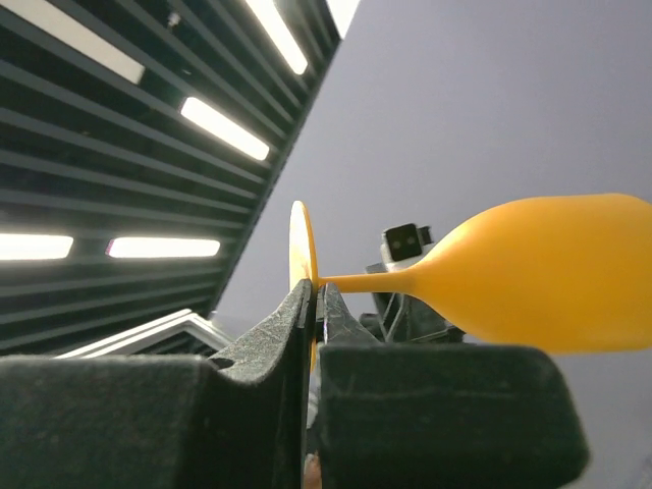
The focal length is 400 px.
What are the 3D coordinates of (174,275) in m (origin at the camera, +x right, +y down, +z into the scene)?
(-1.217, 0.259, 3.059)

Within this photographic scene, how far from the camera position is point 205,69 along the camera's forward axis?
227.7 centimetres

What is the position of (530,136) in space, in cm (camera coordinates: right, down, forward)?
(35.7, -19.2, 72.2)

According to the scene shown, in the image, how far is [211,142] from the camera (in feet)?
8.874

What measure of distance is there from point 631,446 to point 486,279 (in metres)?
0.788

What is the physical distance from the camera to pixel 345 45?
0.798 metres

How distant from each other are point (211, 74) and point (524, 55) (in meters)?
2.046

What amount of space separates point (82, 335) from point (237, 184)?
5.061 feet

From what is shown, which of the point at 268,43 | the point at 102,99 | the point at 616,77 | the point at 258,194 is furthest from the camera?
the point at 258,194

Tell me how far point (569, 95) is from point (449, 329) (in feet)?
1.858

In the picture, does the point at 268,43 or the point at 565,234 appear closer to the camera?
the point at 565,234

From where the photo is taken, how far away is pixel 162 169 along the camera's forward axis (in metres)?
2.353

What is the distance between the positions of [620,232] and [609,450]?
772 mm

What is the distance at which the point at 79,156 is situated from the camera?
72.40 inches

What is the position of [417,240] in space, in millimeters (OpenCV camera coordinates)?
(100, -1, 480)

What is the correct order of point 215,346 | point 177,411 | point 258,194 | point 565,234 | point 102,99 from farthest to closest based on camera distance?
point 258,194
point 102,99
point 215,346
point 565,234
point 177,411

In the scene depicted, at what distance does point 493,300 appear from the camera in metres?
0.177

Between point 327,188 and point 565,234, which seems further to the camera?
point 327,188

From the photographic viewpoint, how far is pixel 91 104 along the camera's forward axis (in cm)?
169.6

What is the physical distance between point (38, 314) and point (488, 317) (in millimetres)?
2468

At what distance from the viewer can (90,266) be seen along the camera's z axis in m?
2.230

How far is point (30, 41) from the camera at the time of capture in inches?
54.19

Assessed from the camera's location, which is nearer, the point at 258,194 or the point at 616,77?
the point at 616,77
